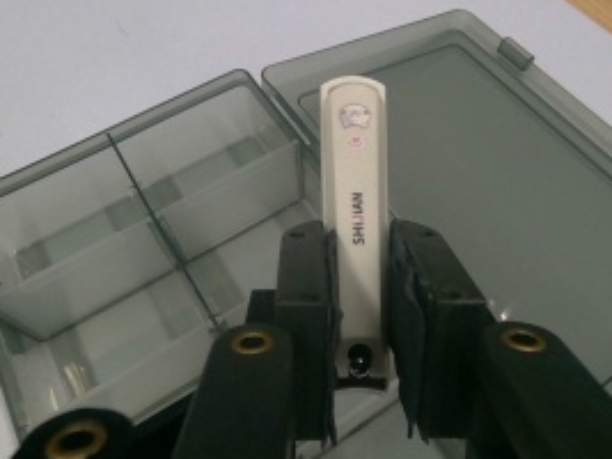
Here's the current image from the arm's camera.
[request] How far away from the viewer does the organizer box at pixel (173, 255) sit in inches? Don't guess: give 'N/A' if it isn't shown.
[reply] 8.2 inches
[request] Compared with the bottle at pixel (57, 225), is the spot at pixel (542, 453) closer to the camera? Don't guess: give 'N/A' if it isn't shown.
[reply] N/A
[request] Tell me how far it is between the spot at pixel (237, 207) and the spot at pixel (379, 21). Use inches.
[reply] 6.4 inches
